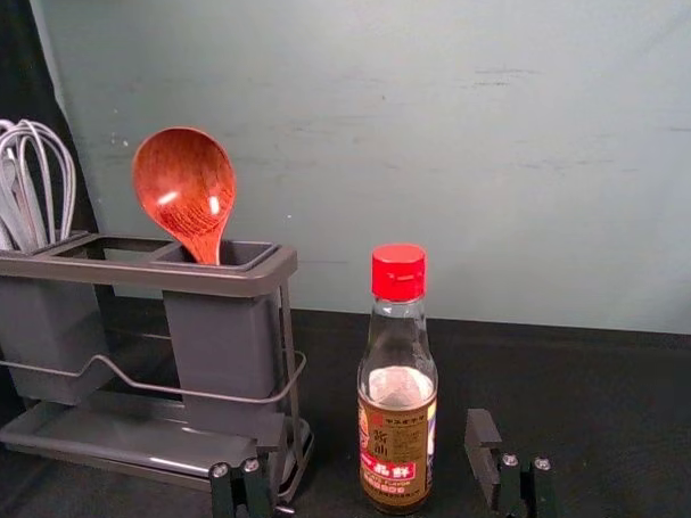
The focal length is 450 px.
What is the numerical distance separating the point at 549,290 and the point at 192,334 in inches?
27.92

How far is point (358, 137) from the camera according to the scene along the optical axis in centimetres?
77.5

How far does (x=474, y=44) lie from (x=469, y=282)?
1.319ft

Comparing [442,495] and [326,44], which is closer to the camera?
[442,495]

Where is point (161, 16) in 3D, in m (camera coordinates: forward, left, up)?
(0.764, 0.316, 0.417)

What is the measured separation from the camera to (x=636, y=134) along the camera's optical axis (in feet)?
2.28

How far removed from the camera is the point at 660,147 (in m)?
0.69

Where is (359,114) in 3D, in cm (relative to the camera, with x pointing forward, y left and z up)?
(76.1, -2.3, 24.6)

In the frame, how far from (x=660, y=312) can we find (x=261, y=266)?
81.0 centimetres

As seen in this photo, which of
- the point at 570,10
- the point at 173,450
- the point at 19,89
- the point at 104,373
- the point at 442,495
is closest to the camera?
the point at 442,495

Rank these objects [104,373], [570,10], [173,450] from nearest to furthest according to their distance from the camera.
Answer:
[173,450] → [104,373] → [570,10]

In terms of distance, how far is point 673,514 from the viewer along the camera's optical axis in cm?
28.5

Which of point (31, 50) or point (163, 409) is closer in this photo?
point (163, 409)

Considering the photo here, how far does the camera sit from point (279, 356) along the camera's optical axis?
0.29 metres

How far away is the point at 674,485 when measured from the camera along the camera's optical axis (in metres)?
0.30

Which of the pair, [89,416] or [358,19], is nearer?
[89,416]

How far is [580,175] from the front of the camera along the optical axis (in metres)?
0.73

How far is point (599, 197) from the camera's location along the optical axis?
0.74 meters

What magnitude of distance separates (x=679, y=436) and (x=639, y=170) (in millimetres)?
506

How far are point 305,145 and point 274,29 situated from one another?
19.3 cm

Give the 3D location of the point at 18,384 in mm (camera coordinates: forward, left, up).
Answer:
(330, 243, -93)

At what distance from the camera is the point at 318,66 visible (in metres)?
0.75

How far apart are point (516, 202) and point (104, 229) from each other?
0.82 metres
